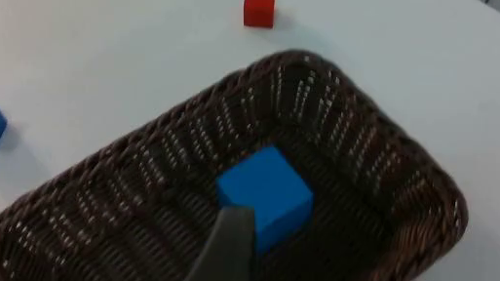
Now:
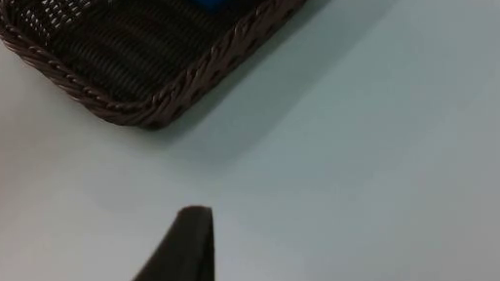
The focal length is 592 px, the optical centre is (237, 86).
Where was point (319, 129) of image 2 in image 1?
out of view
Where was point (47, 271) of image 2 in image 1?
out of view
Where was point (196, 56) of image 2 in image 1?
out of view
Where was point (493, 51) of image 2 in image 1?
out of view
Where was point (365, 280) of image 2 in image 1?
out of view
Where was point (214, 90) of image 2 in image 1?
out of view
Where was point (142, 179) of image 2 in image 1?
out of view
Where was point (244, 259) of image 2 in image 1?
out of view
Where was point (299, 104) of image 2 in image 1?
out of view
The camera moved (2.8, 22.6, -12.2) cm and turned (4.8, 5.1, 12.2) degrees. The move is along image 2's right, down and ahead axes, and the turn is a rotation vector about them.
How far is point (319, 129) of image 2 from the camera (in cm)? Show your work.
Same point in image 1: out of view, so can't triangulate
Depth: about 46.7 cm
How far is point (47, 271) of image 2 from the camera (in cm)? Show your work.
Same point in image 1: out of view, so can't triangulate
Depth: about 40.2 cm
